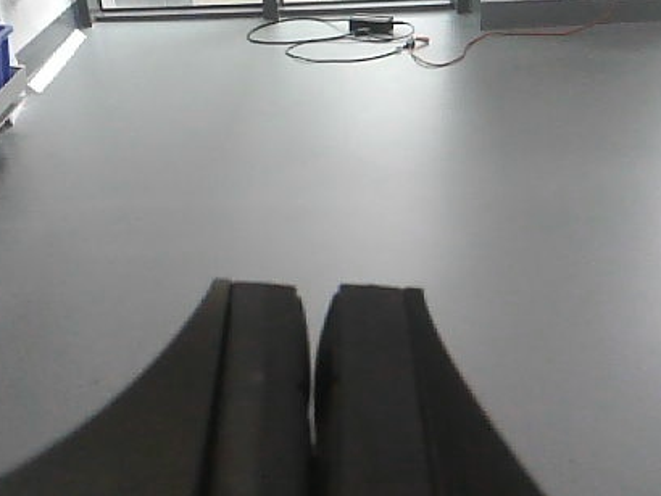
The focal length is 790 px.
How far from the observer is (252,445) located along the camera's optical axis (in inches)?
3.69

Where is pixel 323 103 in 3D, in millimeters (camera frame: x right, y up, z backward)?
(-24, 456, -2475)

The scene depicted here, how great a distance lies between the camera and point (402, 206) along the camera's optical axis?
6.286 ft

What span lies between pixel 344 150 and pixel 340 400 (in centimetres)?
210.5

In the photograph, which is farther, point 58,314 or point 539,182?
point 539,182

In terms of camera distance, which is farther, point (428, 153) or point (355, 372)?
point (428, 153)

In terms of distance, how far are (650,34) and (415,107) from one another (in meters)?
1.038

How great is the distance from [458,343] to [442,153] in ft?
2.577

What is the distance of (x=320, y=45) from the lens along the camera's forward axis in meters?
2.945

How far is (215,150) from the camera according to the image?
2.226 m

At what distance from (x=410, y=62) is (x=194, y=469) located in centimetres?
277.6

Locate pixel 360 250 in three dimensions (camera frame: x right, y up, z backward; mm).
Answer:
(64, -5, -1768)

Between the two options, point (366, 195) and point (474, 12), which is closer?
point (366, 195)

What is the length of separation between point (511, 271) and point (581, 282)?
135 mm

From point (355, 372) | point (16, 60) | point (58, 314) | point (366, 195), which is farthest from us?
point (16, 60)

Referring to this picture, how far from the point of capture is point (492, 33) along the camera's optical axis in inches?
116.93

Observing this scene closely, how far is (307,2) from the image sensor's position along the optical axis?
329.8 cm

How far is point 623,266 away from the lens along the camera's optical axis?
1.679 meters

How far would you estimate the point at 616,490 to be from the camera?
1218 mm

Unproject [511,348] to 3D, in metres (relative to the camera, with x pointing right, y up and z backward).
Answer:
(0.325, -0.179, -1.480)

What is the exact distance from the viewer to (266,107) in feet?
8.155

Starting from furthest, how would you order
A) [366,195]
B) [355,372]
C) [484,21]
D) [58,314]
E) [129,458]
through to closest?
[484,21] > [366,195] > [58,314] > [355,372] > [129,458]
